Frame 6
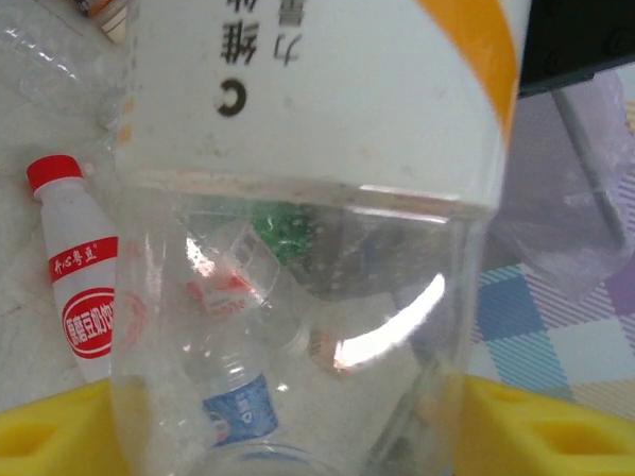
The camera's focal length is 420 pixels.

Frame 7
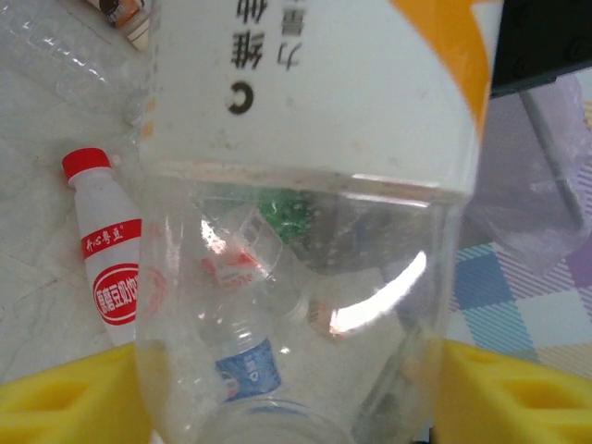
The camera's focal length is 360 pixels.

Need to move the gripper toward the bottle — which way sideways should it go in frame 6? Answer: left
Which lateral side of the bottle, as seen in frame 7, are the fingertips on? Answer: right
